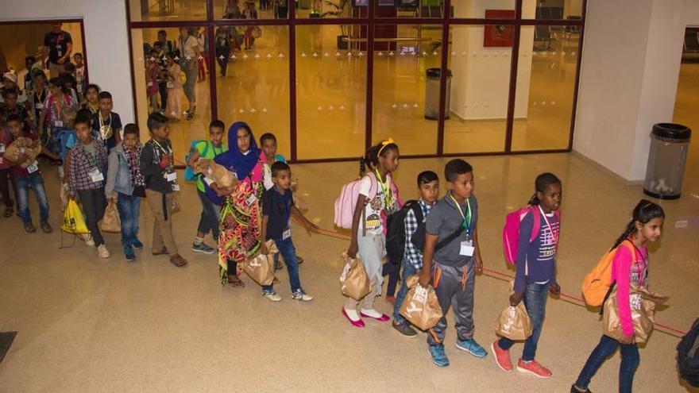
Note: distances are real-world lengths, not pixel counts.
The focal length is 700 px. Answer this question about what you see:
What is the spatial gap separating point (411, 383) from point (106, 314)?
2.87 m

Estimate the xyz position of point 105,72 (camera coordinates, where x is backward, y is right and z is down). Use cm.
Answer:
(-998, -349, -177)

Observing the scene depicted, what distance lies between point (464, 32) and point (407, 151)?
6.97ft

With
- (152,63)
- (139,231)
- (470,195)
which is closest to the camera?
(470,195)

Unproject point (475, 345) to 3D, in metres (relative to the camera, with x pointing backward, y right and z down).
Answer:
(-5.67, 1.02, 1.21)

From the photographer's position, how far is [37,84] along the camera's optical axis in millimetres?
9977

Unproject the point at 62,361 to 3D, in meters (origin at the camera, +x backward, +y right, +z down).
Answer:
(-5.56, -2.28, 1.31)

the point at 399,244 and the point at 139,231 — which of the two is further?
the point at 139,231

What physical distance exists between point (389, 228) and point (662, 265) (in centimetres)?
365

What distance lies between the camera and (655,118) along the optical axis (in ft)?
32.7

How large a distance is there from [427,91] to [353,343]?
23.4 ft

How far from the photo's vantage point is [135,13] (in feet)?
32.9

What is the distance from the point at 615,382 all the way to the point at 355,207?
2397 millimetres

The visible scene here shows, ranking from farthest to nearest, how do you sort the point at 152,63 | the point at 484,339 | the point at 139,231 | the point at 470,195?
the point at 152,63 > the point at 139,231 > the point at 484,339 > the point at 470,195

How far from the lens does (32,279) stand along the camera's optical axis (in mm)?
6992

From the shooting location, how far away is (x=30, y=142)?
25.3ft

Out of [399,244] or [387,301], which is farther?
[387,301]

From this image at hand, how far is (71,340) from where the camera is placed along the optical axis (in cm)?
588

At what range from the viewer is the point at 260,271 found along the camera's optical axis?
20.2 feet

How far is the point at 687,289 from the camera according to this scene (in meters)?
6.93

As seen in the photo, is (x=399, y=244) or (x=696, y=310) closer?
(x=399, y=244)

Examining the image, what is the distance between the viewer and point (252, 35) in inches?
408

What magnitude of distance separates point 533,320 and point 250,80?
7035 mm
